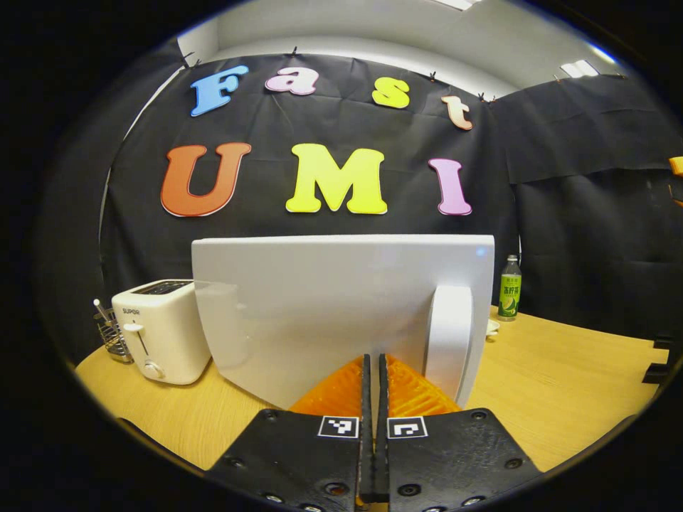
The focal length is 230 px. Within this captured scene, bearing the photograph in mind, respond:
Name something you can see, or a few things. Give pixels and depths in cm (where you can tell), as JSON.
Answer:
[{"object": "wire holder", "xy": [113, 335]}, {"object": "green bottle", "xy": [510, 288], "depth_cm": 46.6}, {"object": "white toaster", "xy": [161, 331]}, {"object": "white microwave door", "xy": [328, 306], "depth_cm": 15.6}, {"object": "wooden table", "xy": [570, 369]}]

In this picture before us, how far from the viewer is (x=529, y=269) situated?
80.6 centimetres

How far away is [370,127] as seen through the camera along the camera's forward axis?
0.756m

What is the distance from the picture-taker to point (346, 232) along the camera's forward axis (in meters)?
0.729

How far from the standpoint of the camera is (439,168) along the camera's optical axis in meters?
0.799

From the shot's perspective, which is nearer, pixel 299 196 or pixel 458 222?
pixel 299 196

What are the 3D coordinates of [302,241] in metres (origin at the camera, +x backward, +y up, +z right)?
(-0.162, 0.012, -0.029)

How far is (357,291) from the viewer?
0.148 m

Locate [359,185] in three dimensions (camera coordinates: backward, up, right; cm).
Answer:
(-74.5, 27.3, 5.6)

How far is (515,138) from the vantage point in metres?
0.802

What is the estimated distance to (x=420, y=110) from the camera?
81.1 cm

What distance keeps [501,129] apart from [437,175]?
699 millimetres

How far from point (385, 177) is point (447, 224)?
31.7 cm

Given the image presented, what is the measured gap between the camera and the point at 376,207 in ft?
2.485

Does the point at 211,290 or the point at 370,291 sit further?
the point at 211,290

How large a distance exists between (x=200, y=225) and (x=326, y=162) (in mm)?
470

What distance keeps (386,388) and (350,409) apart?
0.025m
